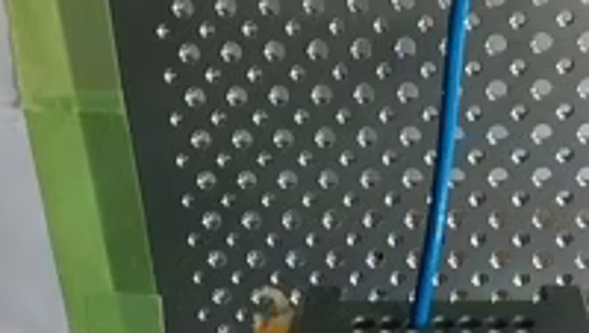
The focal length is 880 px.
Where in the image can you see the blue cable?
(452, 101)

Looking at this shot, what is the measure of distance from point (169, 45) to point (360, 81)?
0.292ft

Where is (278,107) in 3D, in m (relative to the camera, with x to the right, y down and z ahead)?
(-0.007, -0.027, 0.417)

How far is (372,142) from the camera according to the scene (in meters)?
0.410

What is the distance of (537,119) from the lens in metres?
0.386

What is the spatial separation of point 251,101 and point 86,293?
0.450 ft

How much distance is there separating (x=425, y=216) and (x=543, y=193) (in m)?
0.056

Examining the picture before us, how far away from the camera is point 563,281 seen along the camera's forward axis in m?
0.408

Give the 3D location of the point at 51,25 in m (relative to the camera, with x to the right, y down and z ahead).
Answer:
(-0.109, -0.064, 0.435)

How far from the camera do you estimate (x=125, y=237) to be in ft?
1.495

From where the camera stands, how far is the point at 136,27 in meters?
0.424

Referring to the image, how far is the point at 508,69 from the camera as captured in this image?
0.383 m

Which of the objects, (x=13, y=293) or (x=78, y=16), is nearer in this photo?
(x=78, y=16)

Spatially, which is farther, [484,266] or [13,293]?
[13,293]

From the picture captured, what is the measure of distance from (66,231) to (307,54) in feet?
0.509

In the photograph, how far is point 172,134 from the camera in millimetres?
434

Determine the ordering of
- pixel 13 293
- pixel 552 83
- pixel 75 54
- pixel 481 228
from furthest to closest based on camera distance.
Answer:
pixel 13 293, pixel 75 54, pixel 481 228, pixel 552 83

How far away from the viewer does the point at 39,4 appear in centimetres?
43.4
